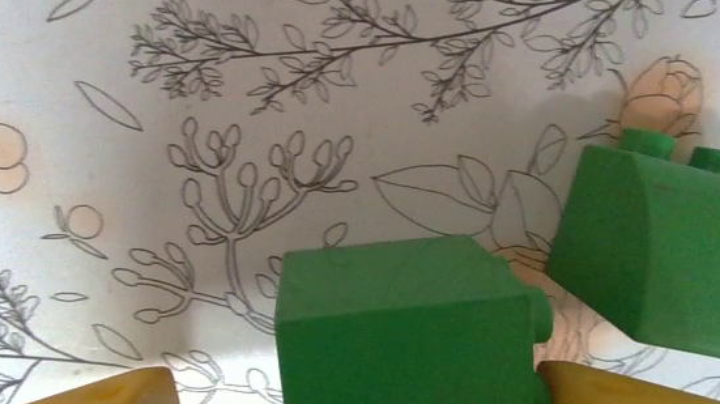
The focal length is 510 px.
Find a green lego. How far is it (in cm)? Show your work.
Pixel: (414, 391)
Edges: (282, 379), (533, 351)
Size in the image = sqrt((533 - 282)**2 + (379 - 351)**2) = 253 px
True size ~ 3.8 cm
Distance from the camera = focal length * true size / size in the image = 510 * 3.8 / 253 = 7.7 cm
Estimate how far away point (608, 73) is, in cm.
10.1
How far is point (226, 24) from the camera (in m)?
0.094
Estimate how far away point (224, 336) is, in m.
0.105
